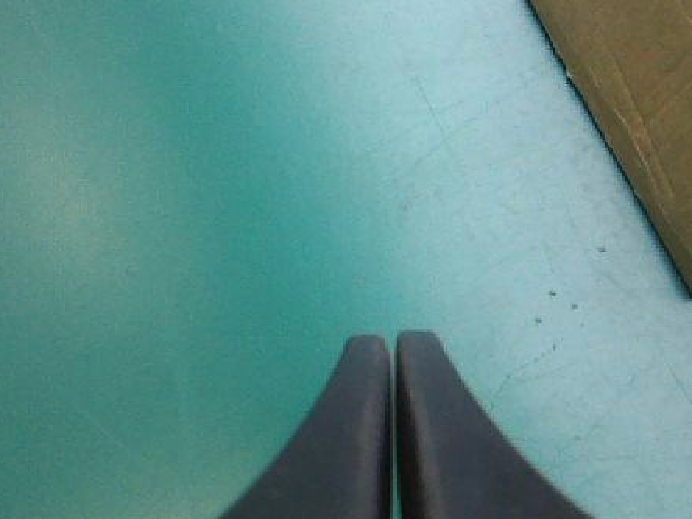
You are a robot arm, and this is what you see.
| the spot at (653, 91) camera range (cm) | 30.5 |
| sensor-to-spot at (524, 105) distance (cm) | 36.6 |
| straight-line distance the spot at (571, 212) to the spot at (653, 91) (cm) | 6.9 |
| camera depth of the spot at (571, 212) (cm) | 35.0 |
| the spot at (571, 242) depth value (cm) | 34.7 |
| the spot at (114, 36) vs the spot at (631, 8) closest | spot at (631, 8) |
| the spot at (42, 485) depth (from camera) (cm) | 36.5 |
